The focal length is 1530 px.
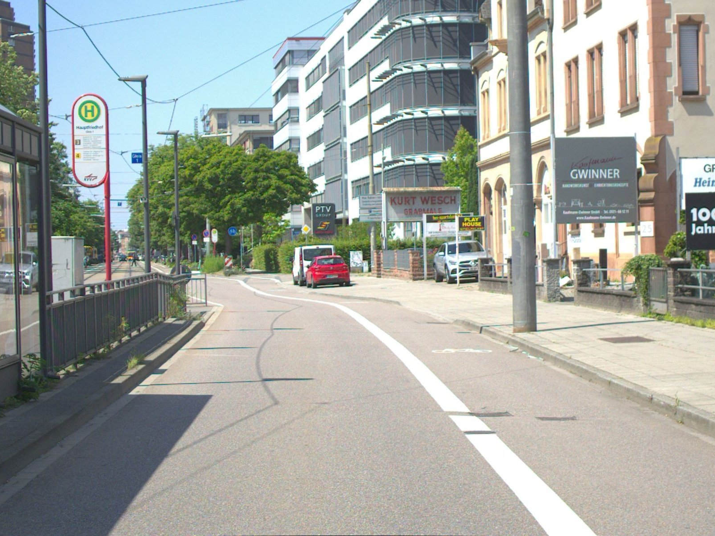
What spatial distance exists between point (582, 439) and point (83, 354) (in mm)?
6932

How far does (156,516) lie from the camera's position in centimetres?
888

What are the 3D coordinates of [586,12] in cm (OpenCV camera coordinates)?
(727, -804, 4852)

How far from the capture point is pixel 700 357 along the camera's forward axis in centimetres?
1921

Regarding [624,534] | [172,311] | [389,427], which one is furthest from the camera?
[172,311]

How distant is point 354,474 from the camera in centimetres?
1041

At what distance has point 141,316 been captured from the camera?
23724 mm

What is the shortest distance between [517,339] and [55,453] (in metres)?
14.7

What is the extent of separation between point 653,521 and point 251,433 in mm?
4954

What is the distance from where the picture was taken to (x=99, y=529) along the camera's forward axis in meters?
8.44

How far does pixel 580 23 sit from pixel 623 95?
6318mm

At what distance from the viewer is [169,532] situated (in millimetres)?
8316

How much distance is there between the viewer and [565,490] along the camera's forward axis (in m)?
9.80

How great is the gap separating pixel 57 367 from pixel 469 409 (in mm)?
3959

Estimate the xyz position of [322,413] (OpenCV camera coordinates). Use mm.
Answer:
(-335, 1369, 14535)

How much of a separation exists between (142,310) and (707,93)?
2092 cm

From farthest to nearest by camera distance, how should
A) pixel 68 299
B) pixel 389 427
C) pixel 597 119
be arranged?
pixel 597 119 > pixel 68 299 > pixel 389 427

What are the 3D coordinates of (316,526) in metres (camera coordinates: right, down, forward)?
(-0.23, 1.42, 8.43)

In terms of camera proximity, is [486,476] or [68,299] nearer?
[486,476]

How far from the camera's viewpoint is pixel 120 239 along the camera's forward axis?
74.9ft

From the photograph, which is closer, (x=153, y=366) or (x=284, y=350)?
(x=153, y=366)

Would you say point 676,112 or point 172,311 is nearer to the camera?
point 172,311

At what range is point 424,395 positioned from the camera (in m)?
16.3
